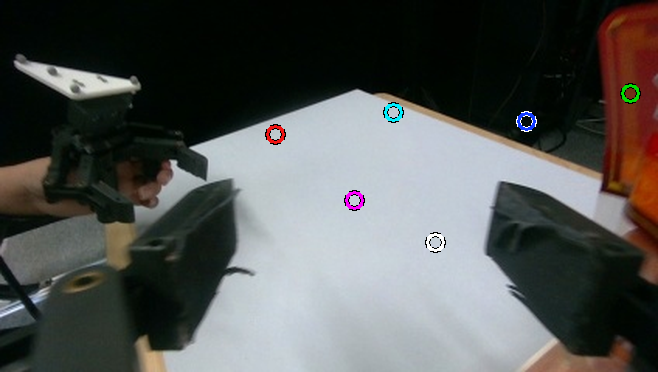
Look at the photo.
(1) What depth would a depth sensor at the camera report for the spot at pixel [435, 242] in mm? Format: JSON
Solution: {"estimate_mm": 357}
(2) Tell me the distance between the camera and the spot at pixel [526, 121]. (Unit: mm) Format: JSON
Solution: {"estimate_mm": 1552}
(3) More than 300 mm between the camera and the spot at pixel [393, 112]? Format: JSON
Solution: {"estimate": true}
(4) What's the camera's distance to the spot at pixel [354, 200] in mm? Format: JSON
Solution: {"estimate_mm": 433}
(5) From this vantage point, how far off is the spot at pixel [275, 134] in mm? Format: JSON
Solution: {"estimate_mm": 618}
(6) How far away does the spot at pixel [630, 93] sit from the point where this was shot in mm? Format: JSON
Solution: {"estimate_mm": 156}
